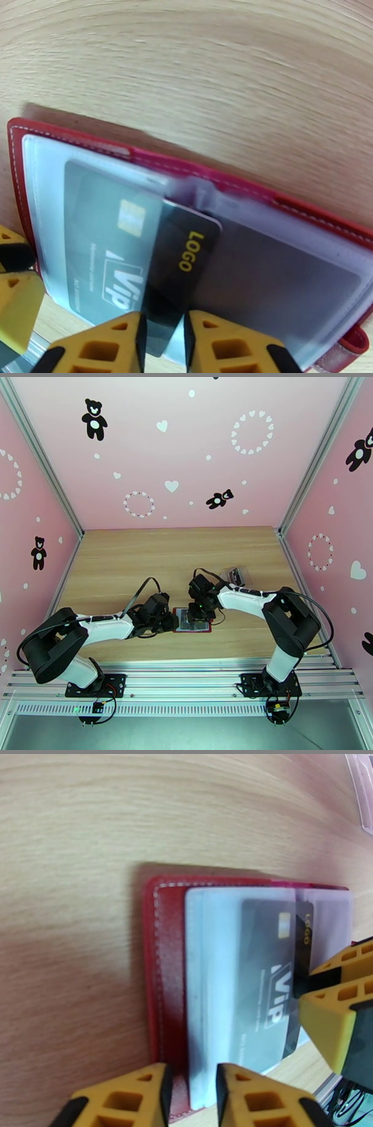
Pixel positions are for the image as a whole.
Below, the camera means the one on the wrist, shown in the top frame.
| finger alignment to the open red card holder @ (276, 195) | Right by 3 cm / up by 5 cm. |
| up-down alignment to the black LOGO card @ (187, 251), tool frame | Up by 3 cm. |
| the grey VIP card @ (98, 245) camera distance | 9 cm. |
| the grey VIP card @ (98, 245) left/right of gripper | Left. |
| Image vertical correction to aim the jaws at the grey VIP card @ (98, 245) | Up. |
